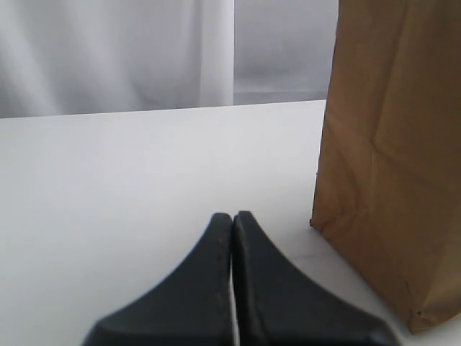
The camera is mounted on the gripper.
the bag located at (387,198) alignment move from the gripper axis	right: 117 millimetres, down: 51 millimetres
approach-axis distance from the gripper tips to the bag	139 millimetres
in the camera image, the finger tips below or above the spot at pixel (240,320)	above
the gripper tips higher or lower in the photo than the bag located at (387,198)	lower
